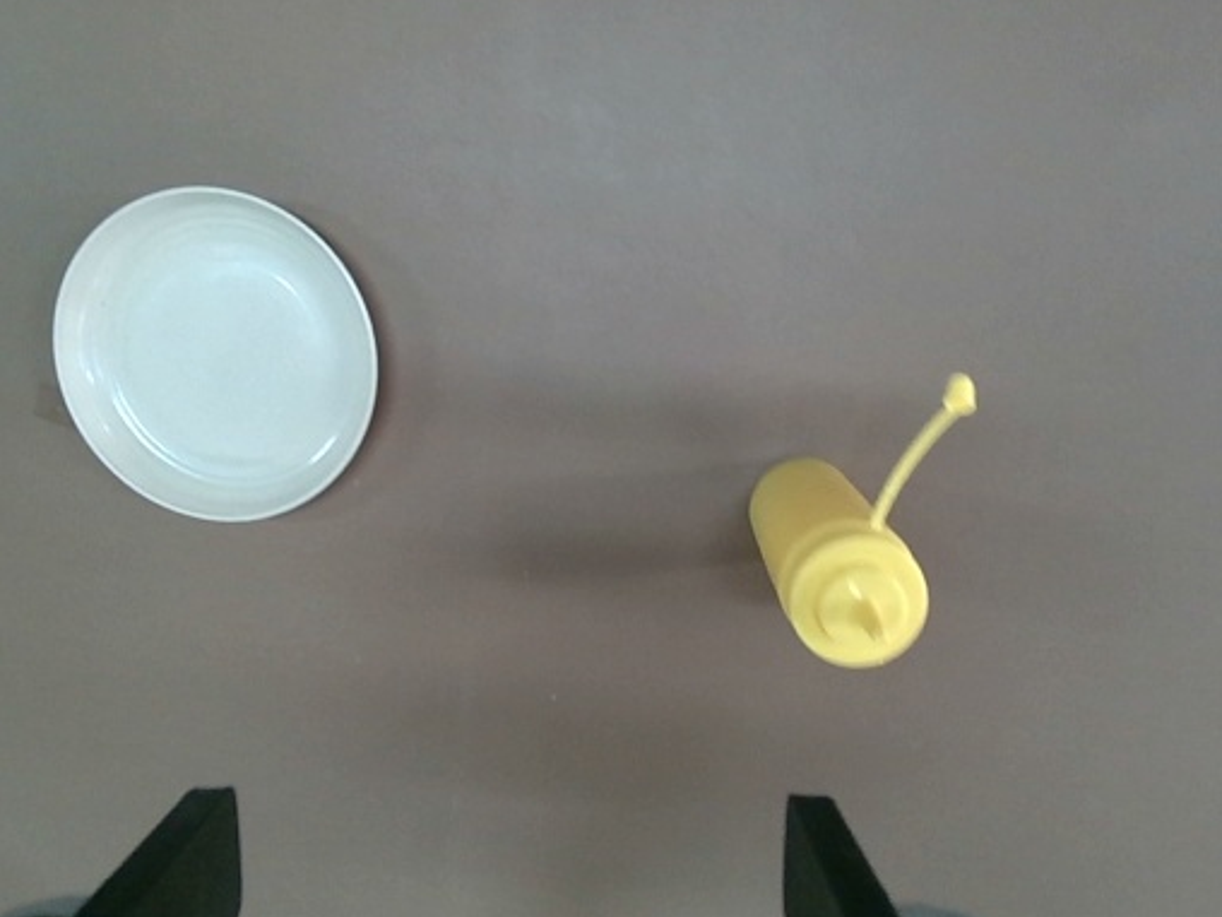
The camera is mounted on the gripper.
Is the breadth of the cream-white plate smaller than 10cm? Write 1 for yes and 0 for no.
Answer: 0
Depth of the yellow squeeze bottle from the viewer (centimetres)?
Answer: 40.8cm
